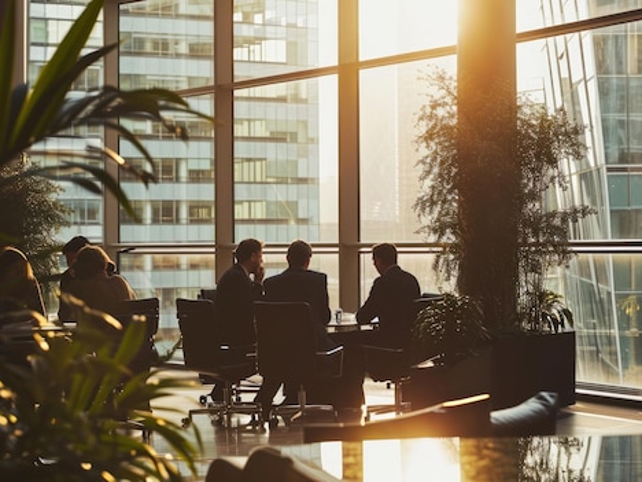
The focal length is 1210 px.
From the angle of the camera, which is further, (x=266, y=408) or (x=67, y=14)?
(x=67, y=14)

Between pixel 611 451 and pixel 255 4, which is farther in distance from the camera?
pixel 255 4

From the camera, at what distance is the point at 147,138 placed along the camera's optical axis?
13.6 metres

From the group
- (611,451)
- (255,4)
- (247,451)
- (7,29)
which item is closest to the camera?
(7,29)

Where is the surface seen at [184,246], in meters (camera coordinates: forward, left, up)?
(13.73, 1.55, -0.06)

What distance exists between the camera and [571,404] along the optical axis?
31.4ft

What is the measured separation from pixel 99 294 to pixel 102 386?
5.96 meters

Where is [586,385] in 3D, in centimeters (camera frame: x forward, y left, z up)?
(1043, -230, -125)

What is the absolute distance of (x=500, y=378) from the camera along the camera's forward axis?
8.98m

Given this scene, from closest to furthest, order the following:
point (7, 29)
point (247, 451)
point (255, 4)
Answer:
point (7, 29) < point (247, 451) < point (255, 4)

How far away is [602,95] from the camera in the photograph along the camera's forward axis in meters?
10.2

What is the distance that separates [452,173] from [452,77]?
796 millimetres

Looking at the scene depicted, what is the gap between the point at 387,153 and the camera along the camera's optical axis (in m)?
12.2

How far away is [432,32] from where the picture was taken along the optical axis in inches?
458

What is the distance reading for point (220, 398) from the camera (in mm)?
9691

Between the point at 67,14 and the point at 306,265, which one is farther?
the point at 67,14

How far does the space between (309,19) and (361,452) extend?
10.3 metres

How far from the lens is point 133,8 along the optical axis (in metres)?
14.3

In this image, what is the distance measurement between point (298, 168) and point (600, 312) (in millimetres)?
4097

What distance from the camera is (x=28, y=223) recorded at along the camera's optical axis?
1282 cm

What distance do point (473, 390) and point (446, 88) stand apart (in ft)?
7.66

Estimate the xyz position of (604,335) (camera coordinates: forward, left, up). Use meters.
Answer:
(10.24, -2.41, -0.80)

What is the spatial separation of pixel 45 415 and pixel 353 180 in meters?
10.8
